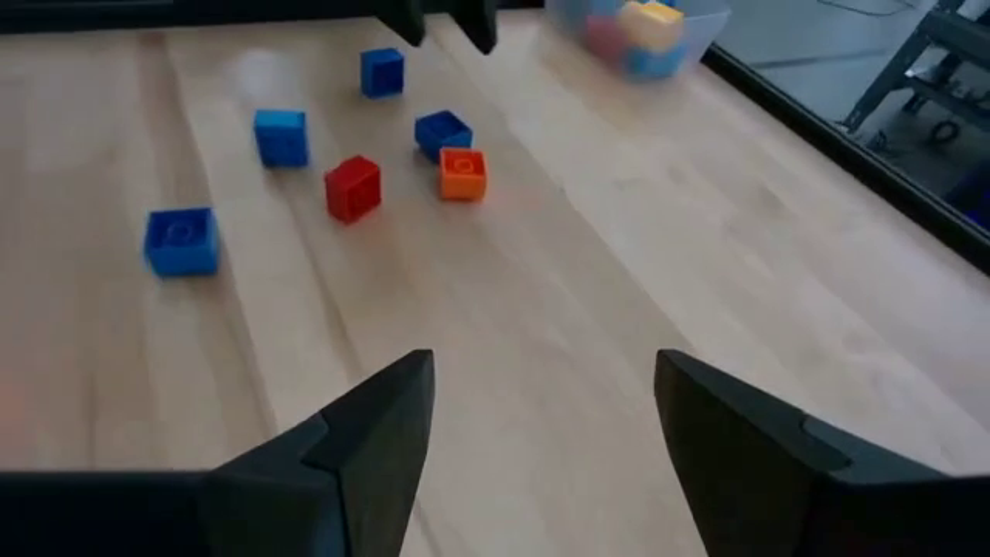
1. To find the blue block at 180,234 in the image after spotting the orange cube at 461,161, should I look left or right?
left
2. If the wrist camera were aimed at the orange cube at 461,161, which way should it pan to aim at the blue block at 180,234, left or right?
left
